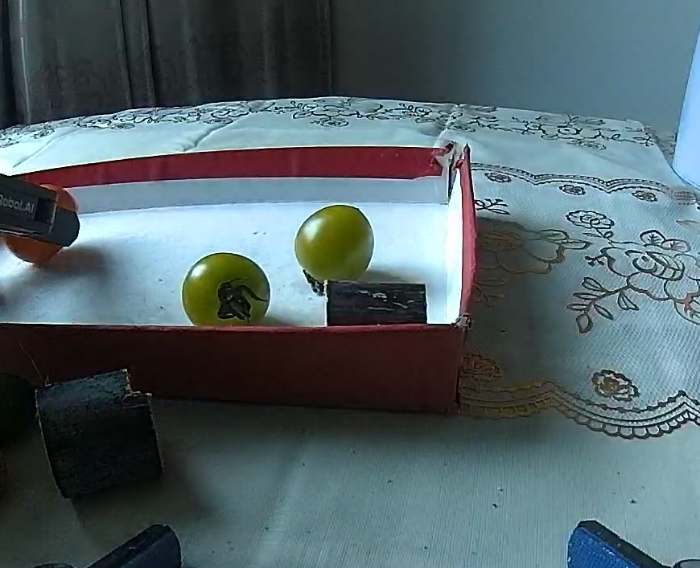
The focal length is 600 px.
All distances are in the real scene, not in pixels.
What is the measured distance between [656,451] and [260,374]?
134 mm

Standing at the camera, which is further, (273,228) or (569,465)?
(273,228)

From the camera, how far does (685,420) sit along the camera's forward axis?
7.37 inches

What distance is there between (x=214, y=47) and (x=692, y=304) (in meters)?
1.101

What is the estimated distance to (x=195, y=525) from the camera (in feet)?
0.511

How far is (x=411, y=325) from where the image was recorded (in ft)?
0.588

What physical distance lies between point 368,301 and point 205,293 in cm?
6.7

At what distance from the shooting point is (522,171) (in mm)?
432

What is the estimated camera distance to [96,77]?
92.7 cm

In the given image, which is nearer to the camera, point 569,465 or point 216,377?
point 569,465

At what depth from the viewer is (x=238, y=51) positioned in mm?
1230

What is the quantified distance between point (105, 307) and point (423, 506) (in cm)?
18.1

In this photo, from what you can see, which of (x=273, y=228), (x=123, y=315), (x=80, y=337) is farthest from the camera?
(x=273, y=228)

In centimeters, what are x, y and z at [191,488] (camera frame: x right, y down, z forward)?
(-4.8, 6.0, 16.9)

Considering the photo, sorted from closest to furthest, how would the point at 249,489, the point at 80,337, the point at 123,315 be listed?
the point at 249,489
the point at 80,337
the point at 123,315

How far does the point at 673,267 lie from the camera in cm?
28.8

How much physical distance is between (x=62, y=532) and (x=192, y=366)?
0.224ft

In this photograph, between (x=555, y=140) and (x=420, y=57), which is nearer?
(x=555, y=140)

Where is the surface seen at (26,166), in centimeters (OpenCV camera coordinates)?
(-32.0, -12.9, 53.4)

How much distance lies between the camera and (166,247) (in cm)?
31.8

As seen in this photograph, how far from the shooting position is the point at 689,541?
0.462ft

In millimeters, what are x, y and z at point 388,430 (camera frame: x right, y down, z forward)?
(12, 47, 189)

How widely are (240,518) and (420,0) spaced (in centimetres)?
124.1
